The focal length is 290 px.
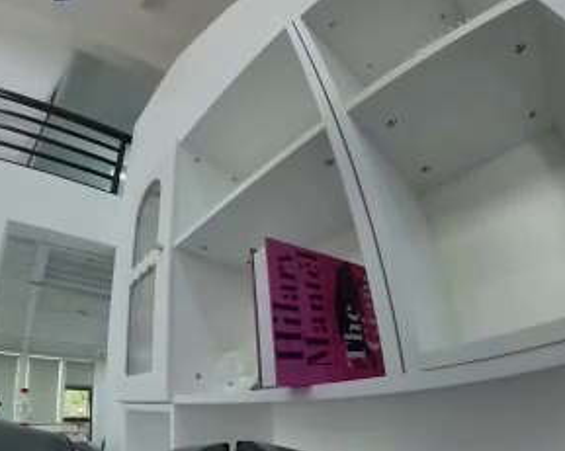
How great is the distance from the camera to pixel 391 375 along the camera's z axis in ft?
0.752

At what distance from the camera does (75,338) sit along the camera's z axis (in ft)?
11.177

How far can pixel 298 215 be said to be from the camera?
0.553m

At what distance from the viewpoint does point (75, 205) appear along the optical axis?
1.795m

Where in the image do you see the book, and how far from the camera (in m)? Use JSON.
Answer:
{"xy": [319, 315], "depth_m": 0.326}

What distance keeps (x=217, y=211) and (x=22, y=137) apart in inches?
96.82

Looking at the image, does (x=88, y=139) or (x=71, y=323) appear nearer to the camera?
(x=88, y=139)

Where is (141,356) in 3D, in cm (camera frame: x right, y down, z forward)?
(-30.4, 27.5, 54.8)

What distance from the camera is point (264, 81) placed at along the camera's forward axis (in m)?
0.653

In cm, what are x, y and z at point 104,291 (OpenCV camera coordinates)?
(-175.9, 59.8, 255.9)

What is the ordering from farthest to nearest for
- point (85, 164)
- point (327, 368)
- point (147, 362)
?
point (85, 164), point (147, 362), point (327, 368)

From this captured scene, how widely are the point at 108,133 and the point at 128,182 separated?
72.7cm

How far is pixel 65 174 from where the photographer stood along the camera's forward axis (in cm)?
205.4

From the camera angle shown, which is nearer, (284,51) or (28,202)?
(284,51)

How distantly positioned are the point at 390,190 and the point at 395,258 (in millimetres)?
124

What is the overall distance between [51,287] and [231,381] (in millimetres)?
2825

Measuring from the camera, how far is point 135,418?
0.557 m

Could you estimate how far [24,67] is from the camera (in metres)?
2.232
